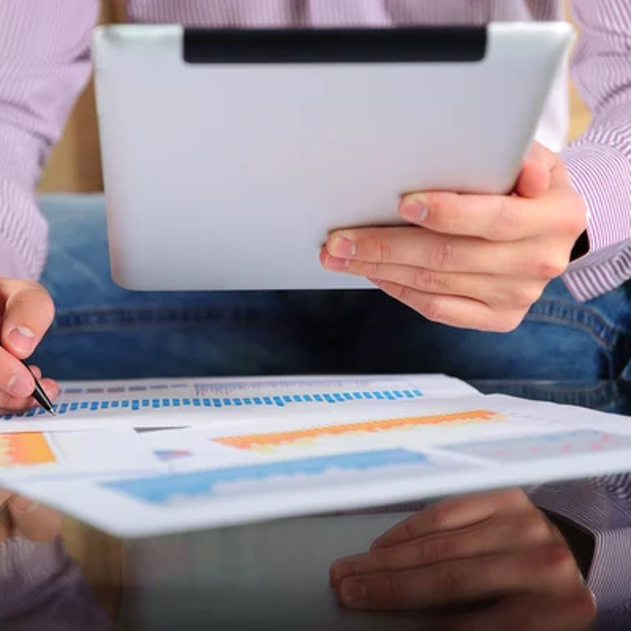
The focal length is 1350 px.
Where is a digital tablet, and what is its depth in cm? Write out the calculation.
Position in the image: (302, 141)
Endpoints: (108, 184), (559, 75)
Size in the image = √((559 - 108)² + (184 - 75)²) = 464 px
Real size ≈ 20.5 cm
Distance = focal length · real size / size in the image = 1350 · 20.5 / 464 = 59.6 cm
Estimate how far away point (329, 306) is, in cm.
92.4
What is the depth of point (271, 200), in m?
0.643
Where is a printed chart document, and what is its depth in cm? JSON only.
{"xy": [195, 404], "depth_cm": 68.3}
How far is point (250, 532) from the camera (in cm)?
46.9
